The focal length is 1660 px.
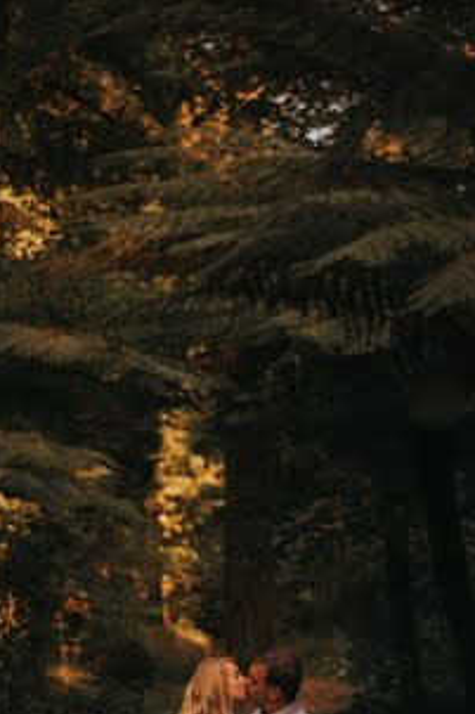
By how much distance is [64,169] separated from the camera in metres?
15.7

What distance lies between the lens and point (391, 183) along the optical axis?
17.8 feet

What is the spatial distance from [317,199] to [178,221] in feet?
5.37

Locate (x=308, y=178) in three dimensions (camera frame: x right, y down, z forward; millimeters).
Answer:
(211, -531, 4950)

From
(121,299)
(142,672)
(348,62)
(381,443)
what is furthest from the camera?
(142,672)

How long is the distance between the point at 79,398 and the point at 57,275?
1370 mm

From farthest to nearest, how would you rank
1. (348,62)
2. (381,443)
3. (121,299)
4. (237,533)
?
(237,533) > (381,443) > (121,299) > (348,62)

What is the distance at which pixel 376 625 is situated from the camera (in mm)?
19187

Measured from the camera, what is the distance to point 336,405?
38.9ft

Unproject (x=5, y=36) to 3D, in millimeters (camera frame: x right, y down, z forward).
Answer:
(-2047, -2829, 14732)

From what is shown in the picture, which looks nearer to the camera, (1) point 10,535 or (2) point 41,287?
(2) point 41,287

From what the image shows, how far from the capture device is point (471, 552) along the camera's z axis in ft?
52.9

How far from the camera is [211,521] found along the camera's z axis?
1251 inches

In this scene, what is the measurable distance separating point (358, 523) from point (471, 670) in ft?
14.8

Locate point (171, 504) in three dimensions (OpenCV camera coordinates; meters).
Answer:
(-1.15, 2.57, 28.74)

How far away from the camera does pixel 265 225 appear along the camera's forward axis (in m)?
6.48

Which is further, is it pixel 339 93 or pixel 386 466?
pixel 386 466

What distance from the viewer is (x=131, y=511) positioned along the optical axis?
48.4ft

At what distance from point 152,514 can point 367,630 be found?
854cm

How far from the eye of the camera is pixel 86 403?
35.4ft

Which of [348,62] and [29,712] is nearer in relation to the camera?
[348,62]

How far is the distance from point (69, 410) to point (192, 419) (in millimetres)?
11683

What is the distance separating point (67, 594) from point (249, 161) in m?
12.1
